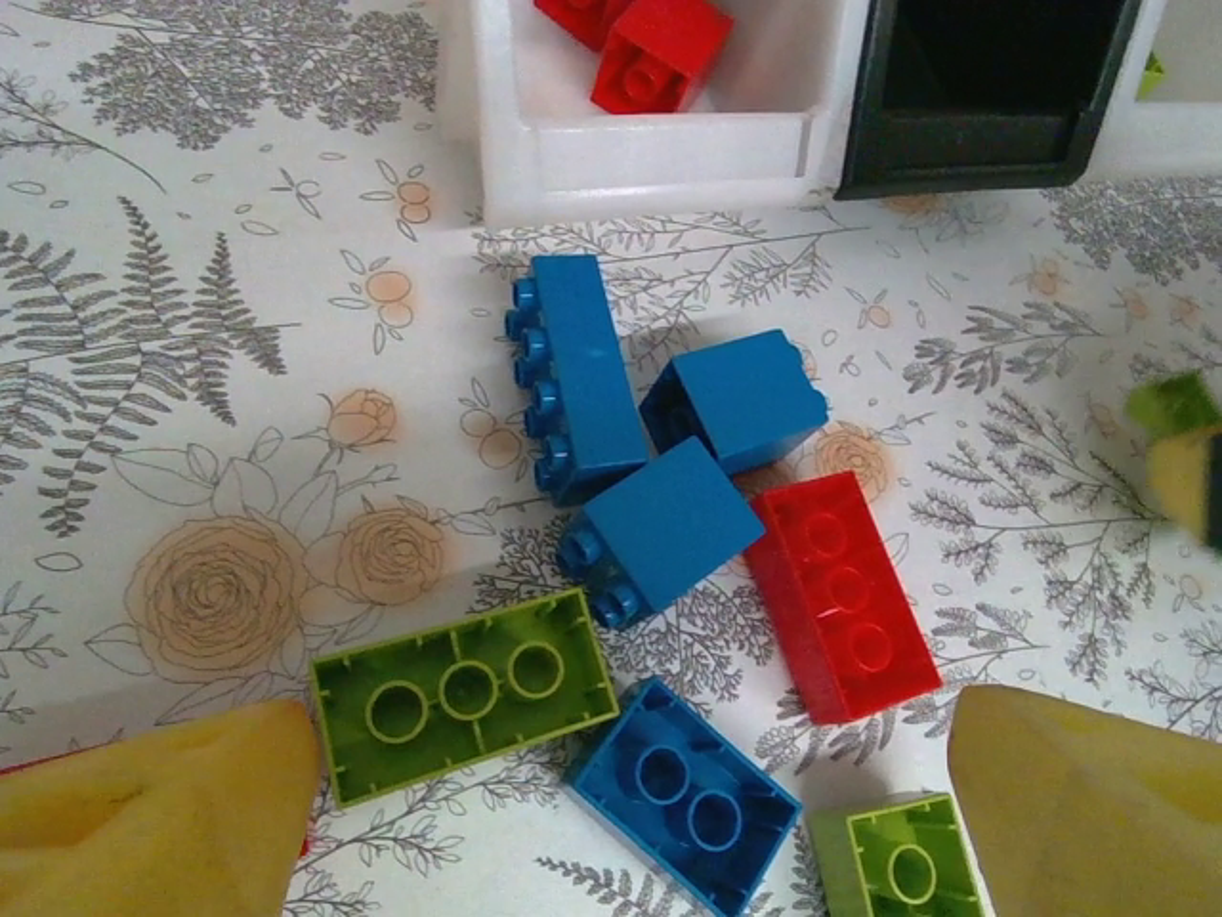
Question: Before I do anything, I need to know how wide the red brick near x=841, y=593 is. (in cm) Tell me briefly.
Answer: Somewhere near 3.7 centimetres.

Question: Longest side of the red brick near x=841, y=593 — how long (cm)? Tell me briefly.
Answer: Probably 6.4 centimetres.

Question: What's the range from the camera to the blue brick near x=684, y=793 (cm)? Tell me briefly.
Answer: It's about 17.8 centimetres away.

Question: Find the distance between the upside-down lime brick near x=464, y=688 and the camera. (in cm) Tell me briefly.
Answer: 17.3 centimetres, roughly.

